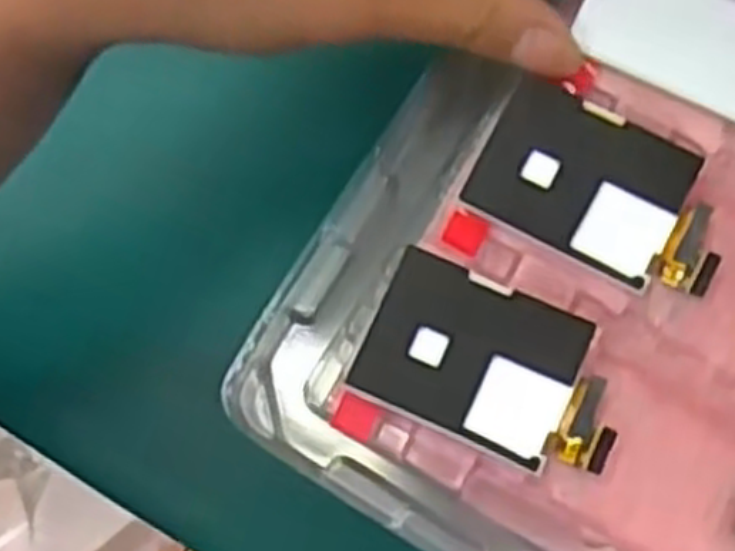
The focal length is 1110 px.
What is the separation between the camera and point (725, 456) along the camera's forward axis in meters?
0.239

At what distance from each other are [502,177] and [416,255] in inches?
1.03

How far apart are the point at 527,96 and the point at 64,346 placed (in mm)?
175

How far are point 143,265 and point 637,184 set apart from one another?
18.3 cm

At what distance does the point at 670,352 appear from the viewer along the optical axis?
243mm

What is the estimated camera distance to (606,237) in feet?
0.799

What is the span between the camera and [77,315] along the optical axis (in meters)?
0.353

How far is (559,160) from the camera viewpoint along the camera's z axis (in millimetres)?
247

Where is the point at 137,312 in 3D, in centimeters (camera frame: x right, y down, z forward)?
(-7.4, 1.2, 36.4)

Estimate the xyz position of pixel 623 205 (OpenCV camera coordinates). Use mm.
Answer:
(57, -16, 246)

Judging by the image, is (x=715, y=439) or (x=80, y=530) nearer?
(x=715, y=439)

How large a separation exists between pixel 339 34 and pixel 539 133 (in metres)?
0.051

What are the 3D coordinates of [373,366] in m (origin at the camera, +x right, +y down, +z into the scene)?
(0.001, 0.020, 0.243)

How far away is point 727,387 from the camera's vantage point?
0.241m

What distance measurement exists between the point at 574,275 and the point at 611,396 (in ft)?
0.094

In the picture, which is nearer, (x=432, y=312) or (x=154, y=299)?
(x=432, y=312)

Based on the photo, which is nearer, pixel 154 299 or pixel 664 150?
pixel 664 150

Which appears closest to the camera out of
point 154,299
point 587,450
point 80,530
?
point 587,450

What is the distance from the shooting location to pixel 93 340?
35.5cm

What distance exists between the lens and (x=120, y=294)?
363mm

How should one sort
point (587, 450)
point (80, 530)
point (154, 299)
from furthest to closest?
point (80, 530) > point (154, 299) > point (587, 450)

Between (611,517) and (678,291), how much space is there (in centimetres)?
5.2

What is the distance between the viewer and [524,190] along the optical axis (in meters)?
0.247
